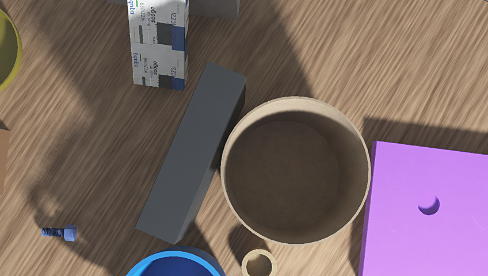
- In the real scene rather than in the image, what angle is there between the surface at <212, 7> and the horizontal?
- 90°
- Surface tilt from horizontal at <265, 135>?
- 0°
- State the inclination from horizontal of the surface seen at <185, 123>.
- 0°
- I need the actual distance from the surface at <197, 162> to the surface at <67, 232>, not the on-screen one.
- 17 centimetres
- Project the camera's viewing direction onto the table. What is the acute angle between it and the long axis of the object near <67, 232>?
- 89°
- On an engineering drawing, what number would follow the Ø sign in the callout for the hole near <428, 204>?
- 2 centimetres
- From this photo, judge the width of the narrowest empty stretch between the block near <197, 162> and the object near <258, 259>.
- 5 centimetres
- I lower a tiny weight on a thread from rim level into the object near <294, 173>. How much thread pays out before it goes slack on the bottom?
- 11 centimetres
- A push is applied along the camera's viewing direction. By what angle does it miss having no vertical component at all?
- 84°
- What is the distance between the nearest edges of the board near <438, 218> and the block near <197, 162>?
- 12 centimetres
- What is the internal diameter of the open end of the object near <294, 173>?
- 10 centimetres
